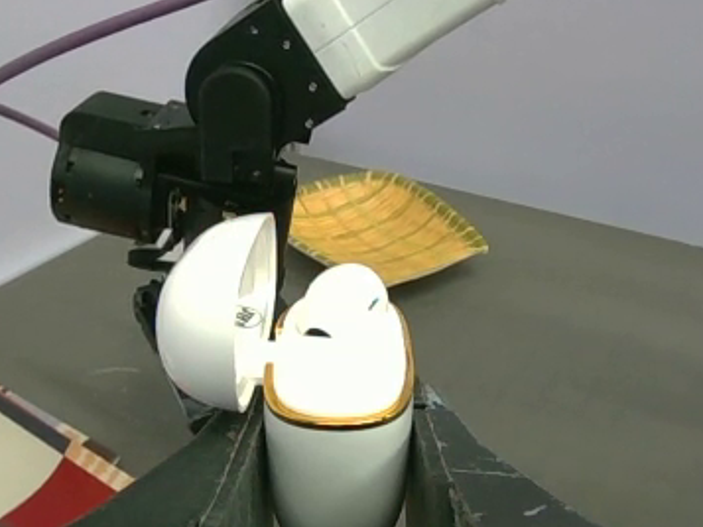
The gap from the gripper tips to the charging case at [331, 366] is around 1.4 in.
